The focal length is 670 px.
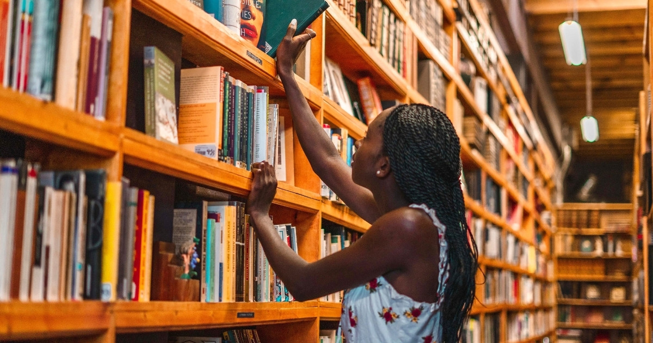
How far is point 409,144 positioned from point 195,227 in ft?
2.04

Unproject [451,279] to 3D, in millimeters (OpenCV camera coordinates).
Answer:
(304, 261, 1637)

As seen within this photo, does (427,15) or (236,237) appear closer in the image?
(236,237)

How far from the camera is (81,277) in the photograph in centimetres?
135

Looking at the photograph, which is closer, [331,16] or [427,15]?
[331,16]

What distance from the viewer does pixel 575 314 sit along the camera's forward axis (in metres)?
9.84

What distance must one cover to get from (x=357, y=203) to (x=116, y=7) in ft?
3.29

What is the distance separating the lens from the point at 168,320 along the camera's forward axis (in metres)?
1.60

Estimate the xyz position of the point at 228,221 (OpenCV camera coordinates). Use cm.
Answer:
(-28, 14, 191)

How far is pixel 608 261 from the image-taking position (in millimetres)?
9727

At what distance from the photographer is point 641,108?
4.92 m

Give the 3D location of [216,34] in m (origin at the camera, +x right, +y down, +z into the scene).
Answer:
(-0.31, -0.39, 1.91)

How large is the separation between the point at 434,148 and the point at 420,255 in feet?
0.87

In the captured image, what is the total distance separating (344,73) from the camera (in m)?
3.24

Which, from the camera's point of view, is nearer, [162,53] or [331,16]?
[162,53]

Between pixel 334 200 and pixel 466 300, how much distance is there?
1.02 meters

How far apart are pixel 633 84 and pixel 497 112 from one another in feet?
13.0

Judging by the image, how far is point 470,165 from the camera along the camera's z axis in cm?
499

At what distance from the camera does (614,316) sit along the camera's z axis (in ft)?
31.4

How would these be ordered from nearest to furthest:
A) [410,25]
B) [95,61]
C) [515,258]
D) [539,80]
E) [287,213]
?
1. [95,61]
2. [287,213]
3. [410,25]
4. [515,258]
5. [539,80]

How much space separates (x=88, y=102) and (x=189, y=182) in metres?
0.73

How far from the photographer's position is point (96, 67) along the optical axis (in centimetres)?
143

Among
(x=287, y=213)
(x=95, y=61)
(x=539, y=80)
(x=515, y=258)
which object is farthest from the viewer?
(x=539, y=80)
